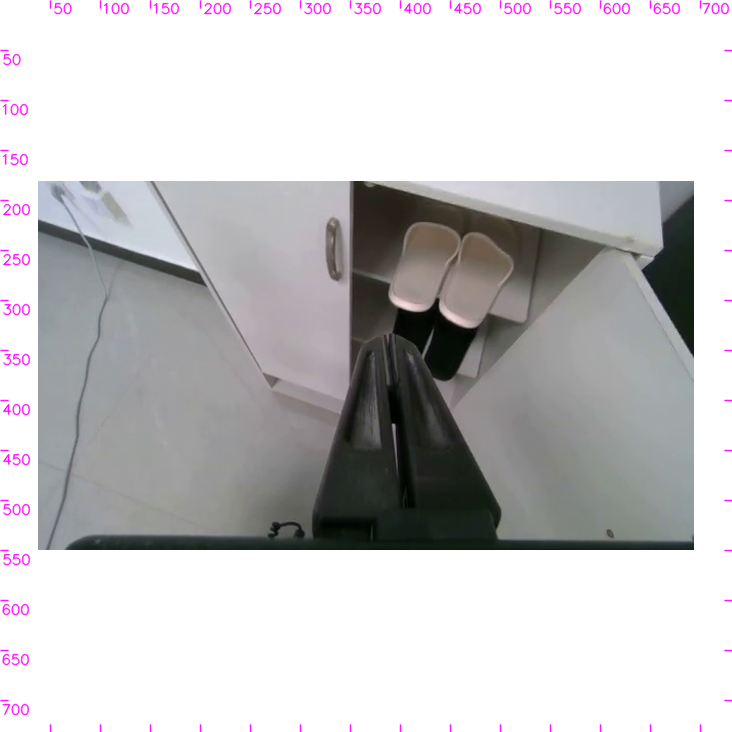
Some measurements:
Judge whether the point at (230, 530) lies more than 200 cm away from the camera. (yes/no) No
